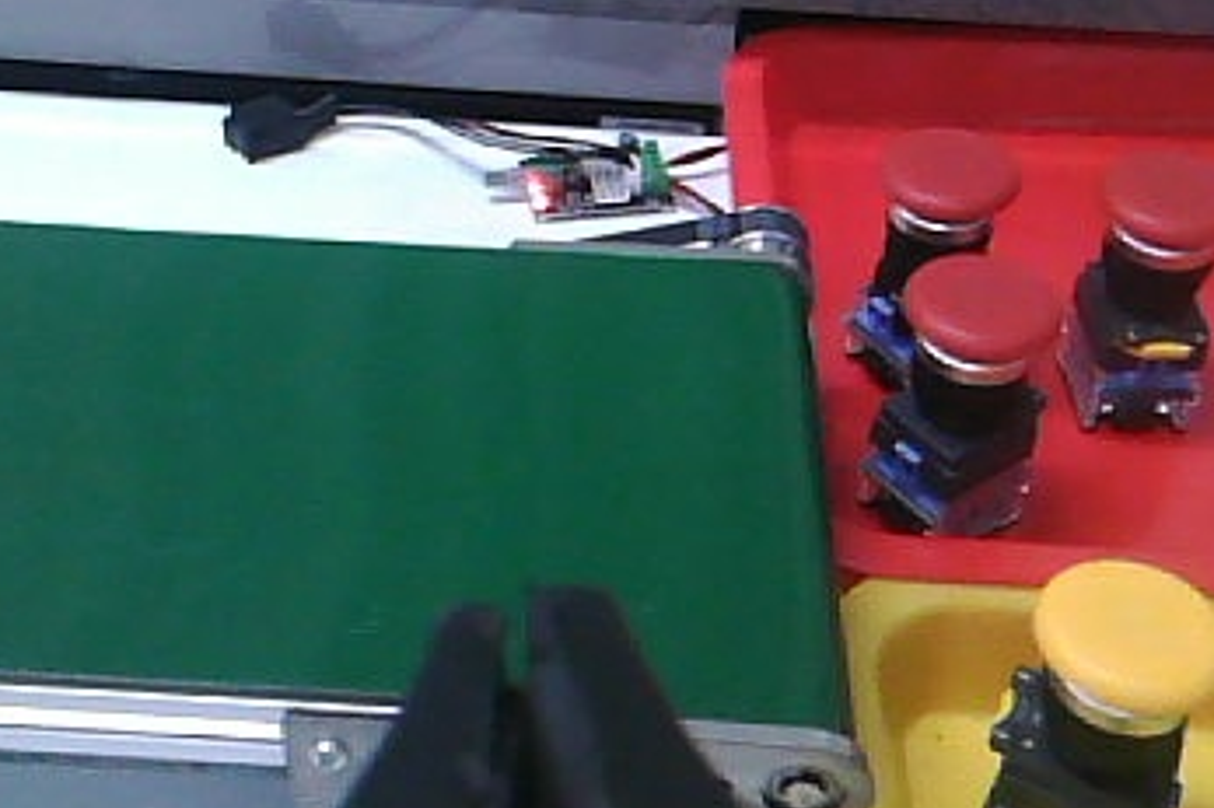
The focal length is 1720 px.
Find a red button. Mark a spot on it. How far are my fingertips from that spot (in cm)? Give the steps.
Where the fingertips would meet: pixel (551, 737), depth ≈ 11.7 cm
Red button: pixel (942, 173), depth ≈ 46.4 cm
Forward = object depth − fingertip depth = 46.4 − 11.7 = 34.7 cm
Right of the fingertips ≈ 11.4 cm
Down from the fingertips ≈ -5.6 cm
Distance = √(forward² + right² + down²) = √(34.7² + 11.4² + (-5.6)²) = 37.0 cm
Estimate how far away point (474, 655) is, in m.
0.102
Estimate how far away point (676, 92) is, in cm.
62.8
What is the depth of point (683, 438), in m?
0.396
